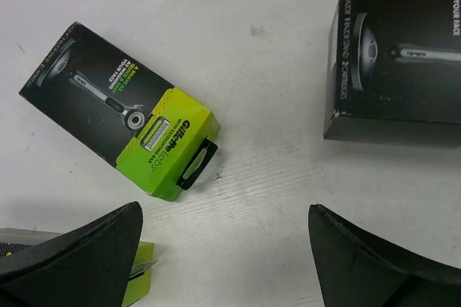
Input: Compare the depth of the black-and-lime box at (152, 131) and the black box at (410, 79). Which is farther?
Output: The black-and-lime box.
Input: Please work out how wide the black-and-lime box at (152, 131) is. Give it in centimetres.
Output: 9.4 cm.
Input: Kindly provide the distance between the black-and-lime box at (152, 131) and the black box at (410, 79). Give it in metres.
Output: 0.215 m.
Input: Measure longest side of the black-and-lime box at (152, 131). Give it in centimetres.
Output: 19.9 cm.
